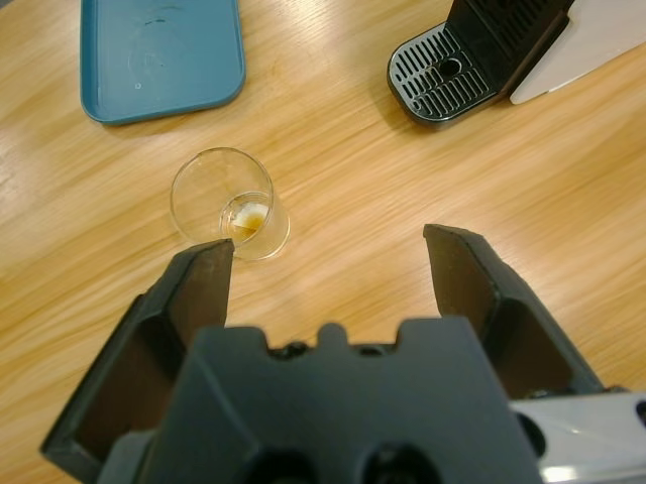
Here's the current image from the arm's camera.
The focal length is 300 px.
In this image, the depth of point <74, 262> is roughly 288 millimeters.
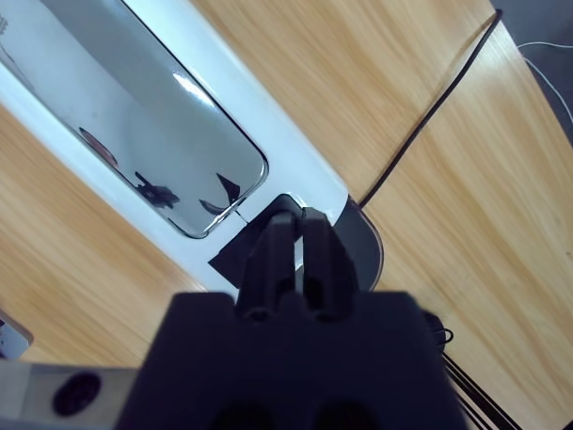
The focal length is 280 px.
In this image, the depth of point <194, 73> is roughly 116 millimeters.
